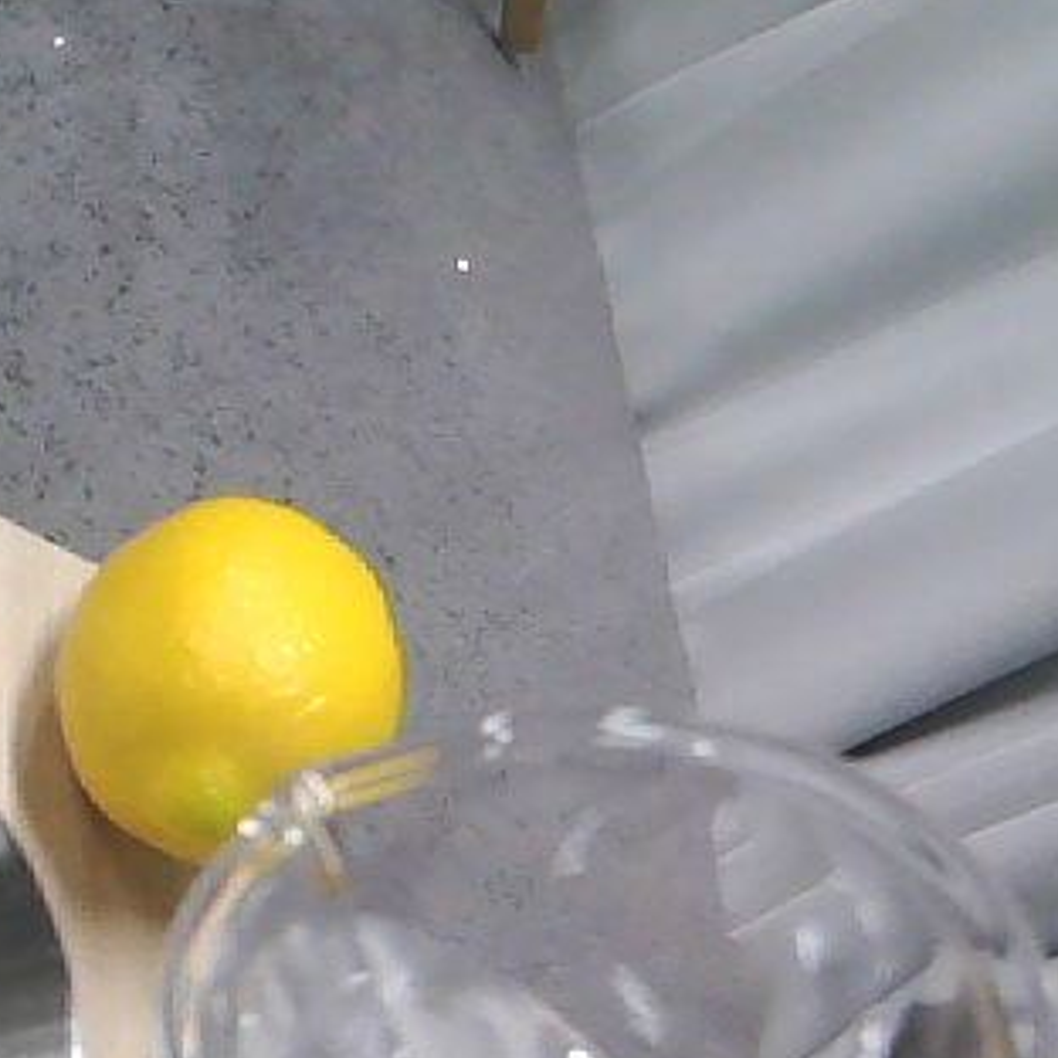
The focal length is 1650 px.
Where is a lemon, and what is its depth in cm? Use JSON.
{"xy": [232, 649], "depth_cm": 30.1}
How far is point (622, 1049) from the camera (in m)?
0.121
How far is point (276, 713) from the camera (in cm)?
30.1
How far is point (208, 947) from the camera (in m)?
0.097
